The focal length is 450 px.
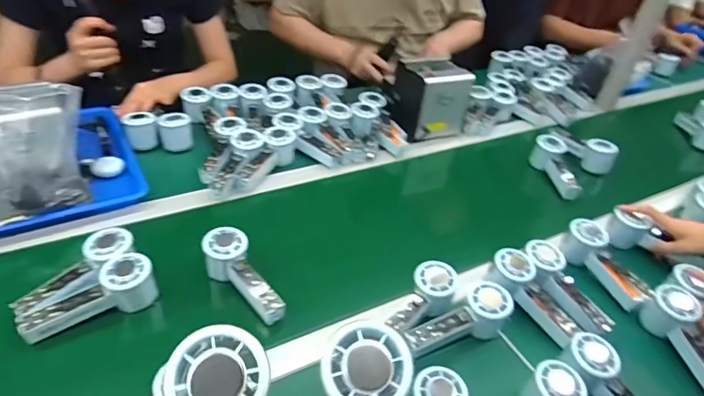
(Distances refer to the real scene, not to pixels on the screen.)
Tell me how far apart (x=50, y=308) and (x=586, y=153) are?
3.383ft

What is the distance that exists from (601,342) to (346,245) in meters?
0.600

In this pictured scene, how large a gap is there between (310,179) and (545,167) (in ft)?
1.652

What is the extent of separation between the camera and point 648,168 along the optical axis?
1338 mm

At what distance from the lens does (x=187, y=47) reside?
45.27 inches

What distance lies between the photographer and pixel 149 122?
33.91 inches

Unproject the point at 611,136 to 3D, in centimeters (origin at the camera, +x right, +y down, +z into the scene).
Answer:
(82.7, -19.6, 143.9)

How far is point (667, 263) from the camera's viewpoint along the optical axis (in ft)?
2.569

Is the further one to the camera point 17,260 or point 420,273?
point 17,260

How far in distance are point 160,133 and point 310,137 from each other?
11.38 inches

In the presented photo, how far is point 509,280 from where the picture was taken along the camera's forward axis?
0.647 m

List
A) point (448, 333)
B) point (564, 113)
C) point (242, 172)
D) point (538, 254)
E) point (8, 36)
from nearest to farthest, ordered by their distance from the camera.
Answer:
point (448, 333)
point (538, 254)
point (242, 172)
point (8, 36)
point (564, 113)

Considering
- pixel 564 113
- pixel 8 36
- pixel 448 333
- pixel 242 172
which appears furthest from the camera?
pixel 564 113

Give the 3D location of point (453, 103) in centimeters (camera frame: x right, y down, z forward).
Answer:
(22.5, -21.1, 100.8)

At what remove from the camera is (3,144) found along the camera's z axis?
25.48 inches

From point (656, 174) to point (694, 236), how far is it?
679 millimetres

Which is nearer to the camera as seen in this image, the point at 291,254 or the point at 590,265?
the point at 590,265

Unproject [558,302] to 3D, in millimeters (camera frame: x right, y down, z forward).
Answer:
(298, 151, 650)

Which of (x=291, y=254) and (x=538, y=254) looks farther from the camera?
(x=291, y=254)

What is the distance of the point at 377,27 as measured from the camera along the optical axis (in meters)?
1.206

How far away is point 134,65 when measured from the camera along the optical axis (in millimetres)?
1064

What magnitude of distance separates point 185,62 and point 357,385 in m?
1.091

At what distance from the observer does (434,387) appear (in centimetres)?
49.4
